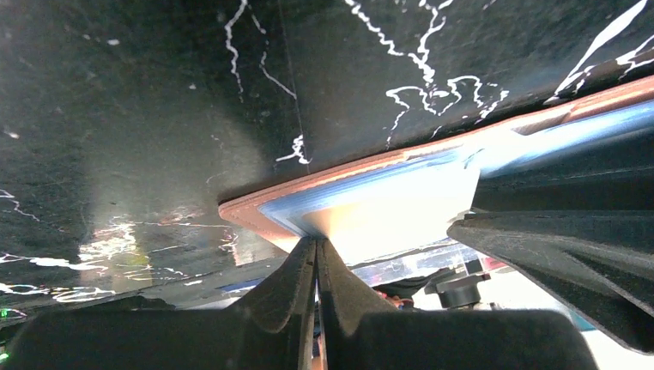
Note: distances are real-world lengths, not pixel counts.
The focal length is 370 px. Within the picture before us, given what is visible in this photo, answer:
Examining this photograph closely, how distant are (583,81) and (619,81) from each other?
0.013 m

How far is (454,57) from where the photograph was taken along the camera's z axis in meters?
0.069

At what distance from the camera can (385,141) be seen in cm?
9.7

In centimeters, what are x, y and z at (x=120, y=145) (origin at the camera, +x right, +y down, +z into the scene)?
(-3.9, -0.7, 6.9)

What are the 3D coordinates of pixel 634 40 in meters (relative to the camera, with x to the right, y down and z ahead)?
(0.065, -0.030, 0.079)

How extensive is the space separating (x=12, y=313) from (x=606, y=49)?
27.4 centimetres

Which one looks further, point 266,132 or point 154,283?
point 154,283

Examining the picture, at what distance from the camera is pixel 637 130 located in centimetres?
11.5

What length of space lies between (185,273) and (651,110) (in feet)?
0.670

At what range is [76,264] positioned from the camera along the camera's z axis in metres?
0.136

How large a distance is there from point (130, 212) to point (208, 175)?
0.093 ft

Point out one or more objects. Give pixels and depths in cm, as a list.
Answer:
- card (392, 209): 13.7 cm

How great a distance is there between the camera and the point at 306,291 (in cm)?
9.6

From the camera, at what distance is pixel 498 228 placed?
12.9 centimetres

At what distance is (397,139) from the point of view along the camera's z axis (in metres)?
0.098

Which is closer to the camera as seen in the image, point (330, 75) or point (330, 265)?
point (330, 75)

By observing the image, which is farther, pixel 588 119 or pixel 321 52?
pixel 588 119

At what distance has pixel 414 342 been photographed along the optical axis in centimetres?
3.1
